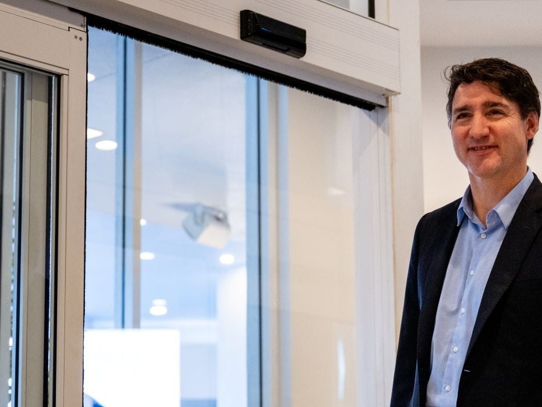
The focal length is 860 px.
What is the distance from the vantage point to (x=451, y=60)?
4633 millimetres

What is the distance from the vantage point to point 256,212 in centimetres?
315

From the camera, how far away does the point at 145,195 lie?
3.21 metres

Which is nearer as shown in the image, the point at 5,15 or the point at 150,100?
the point at 5,15

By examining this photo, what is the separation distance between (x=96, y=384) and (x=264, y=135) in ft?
3.67

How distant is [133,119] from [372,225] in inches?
37.6

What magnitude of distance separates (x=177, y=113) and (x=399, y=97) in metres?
0.86

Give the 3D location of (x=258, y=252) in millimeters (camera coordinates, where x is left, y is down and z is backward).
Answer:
(44, 176, -3100)

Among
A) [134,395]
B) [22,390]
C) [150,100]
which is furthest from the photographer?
[150,100]

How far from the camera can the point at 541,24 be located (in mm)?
4289

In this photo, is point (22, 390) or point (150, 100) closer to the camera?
point (22, 390)

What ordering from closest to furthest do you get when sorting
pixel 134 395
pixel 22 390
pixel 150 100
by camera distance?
1. pixel 22 390
2. pixel 134 395
3. pixel 150 100

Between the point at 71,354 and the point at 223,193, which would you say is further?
the point at 223,193

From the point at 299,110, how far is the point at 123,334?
3.06 ft

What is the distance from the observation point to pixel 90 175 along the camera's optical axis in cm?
298

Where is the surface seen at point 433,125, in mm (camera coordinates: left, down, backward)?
(-859, -411, -4505)

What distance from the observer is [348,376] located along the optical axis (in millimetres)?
2875

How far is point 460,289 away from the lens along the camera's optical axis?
71.8 inches

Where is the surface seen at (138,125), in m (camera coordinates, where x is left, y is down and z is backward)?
(0.49, -0.29, -3.17)

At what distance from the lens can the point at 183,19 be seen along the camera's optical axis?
2.19 meters

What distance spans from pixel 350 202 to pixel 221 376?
75 cm

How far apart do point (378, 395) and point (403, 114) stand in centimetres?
93

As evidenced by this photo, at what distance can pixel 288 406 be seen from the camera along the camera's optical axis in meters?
2.81
